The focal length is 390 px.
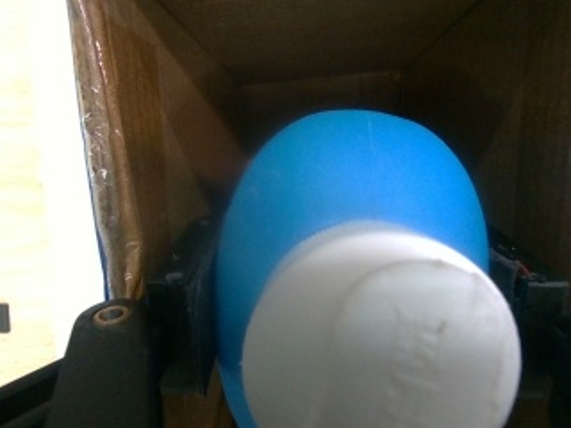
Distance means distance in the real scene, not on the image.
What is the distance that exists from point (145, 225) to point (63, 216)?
0.651ft

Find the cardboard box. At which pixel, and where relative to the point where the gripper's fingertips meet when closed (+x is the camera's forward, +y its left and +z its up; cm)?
(543,132), offset (-2.6, -4.5, 2.5)

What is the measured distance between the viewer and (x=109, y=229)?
0.06 metres

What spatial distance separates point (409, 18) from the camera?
10.7cm

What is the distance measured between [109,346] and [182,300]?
0.044 feet

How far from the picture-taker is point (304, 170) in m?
0.08

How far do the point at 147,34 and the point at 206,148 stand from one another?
38 millimetres

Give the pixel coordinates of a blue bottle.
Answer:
[347,232]

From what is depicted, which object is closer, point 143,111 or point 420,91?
point 143,111

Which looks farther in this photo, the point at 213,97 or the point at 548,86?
the point at 213,97

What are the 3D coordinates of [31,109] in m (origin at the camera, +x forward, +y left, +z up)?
(0.241, 0.157, 0.064)

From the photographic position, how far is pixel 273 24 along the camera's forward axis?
10.2cm

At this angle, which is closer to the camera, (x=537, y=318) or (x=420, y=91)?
(x=537, y=318)

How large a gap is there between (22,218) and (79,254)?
0.161 feet

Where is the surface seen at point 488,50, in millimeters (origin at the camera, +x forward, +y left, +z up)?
(92, -49, 40)

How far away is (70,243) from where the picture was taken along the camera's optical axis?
23.8 cm

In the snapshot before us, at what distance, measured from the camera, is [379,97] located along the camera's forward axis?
215 millimetres

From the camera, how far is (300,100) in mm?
217

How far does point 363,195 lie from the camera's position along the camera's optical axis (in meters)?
0.07
